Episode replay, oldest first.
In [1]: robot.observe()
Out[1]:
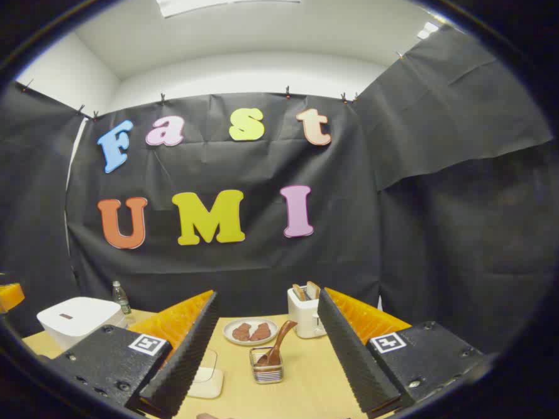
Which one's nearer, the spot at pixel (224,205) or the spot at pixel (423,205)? the spot at pixel (423,205)
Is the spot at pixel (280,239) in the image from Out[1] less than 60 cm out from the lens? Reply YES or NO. NO
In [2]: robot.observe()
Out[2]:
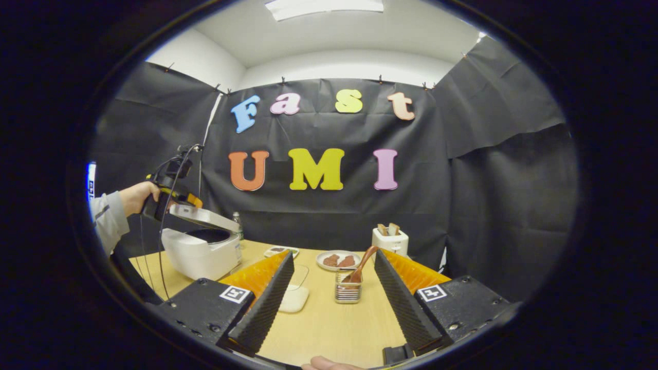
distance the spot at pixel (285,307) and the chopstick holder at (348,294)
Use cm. 18 cm
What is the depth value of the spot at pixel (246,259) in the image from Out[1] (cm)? 101 cm
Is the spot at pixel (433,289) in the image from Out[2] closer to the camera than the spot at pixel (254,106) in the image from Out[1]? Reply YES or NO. YES
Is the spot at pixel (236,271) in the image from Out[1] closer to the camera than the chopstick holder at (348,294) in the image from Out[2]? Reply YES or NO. NO
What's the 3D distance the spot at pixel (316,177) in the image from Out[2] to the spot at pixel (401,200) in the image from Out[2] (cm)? 59 cm
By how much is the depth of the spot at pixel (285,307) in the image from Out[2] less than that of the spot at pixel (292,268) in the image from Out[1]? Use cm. 71 cm
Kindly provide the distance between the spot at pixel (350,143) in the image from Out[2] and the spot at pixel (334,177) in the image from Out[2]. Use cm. 27 cm
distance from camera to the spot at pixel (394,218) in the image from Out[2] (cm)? 102 cm
